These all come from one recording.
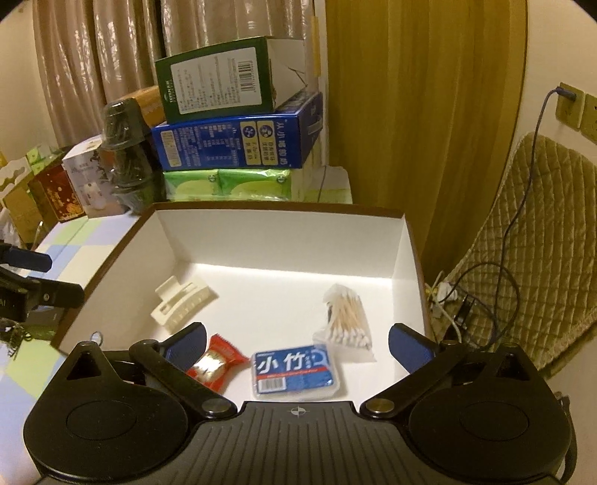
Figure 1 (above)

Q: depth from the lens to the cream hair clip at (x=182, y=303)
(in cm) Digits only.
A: 33.7
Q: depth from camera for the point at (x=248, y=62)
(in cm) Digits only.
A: 32.3
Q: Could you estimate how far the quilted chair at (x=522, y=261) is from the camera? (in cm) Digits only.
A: 46.3
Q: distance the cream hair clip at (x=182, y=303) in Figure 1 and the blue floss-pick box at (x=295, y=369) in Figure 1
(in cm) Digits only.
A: 17.2
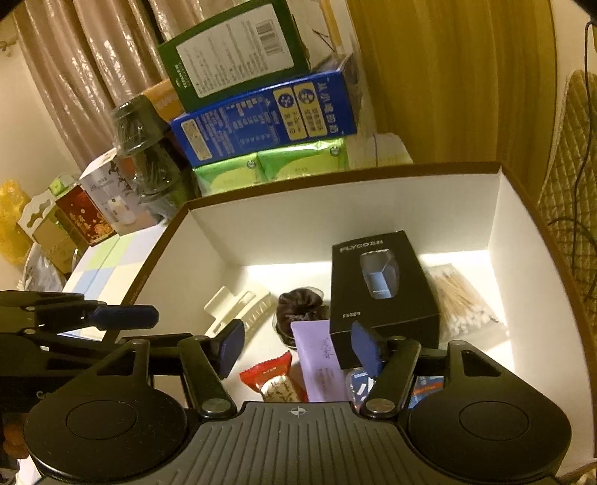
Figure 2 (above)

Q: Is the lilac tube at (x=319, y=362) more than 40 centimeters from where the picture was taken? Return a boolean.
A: false
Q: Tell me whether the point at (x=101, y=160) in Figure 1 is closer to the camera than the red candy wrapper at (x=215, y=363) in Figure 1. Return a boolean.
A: false
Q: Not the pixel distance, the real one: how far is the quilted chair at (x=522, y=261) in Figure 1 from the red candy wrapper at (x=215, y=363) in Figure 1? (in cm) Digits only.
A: 61.9
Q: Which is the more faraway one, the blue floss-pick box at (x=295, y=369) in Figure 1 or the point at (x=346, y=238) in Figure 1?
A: point at (x=346, y=238) in Figure 1
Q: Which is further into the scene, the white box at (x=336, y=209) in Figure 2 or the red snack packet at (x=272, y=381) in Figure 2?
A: white box
